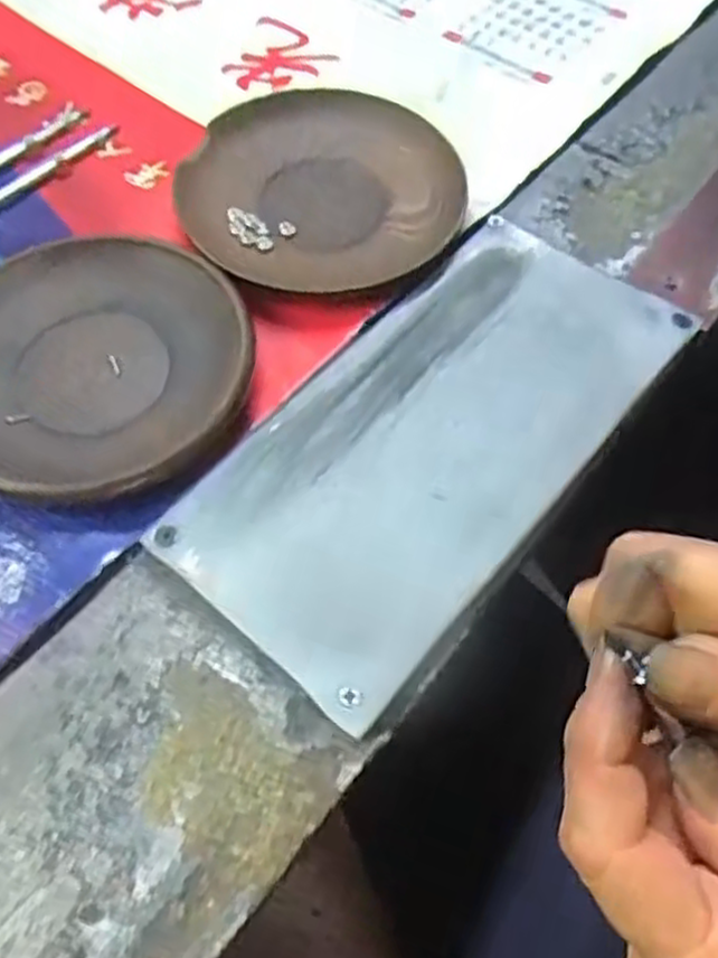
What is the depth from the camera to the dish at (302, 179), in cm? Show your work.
Edge pixels: (173, 191), (467, 191)
Actual size across the line of sight ≈ 12.4 cm
Apparent size = 467 - 173 = 294 px
Focal length ≈ 830 px
Depth = focal length * actual size / apparent size = 830 * 12.4 / 294 = 35.0 cm
